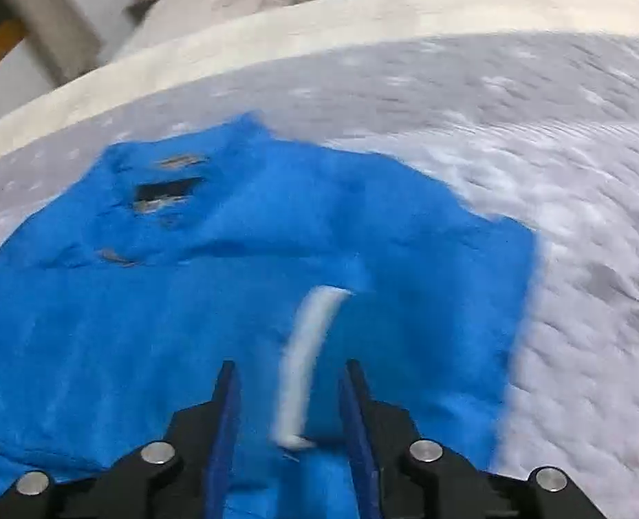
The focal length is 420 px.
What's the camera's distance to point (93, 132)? 46.7 cm.
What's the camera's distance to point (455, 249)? 19.7 cm.
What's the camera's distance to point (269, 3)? 138.1 cm.
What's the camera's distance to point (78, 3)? 175.8 cm.
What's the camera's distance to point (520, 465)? 17.3 cm.
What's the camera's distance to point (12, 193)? 46.1 cm.
